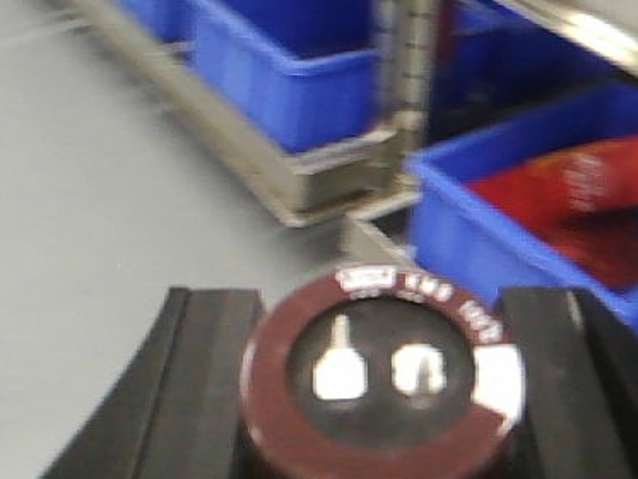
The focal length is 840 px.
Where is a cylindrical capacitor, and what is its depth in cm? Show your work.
Pixel: (383, 377)
Opposite edges: (243, 411), (520, 411)
Span in the image = 520 - 243 = 277 px
Actual span ≈ 3.2 cm
Distance = focal length × actual span / span in the image = 840 × 3.2 / 277 = 9.7 cm
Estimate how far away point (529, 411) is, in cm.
9.8
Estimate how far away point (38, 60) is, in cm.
212.7
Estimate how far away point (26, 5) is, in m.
2.376
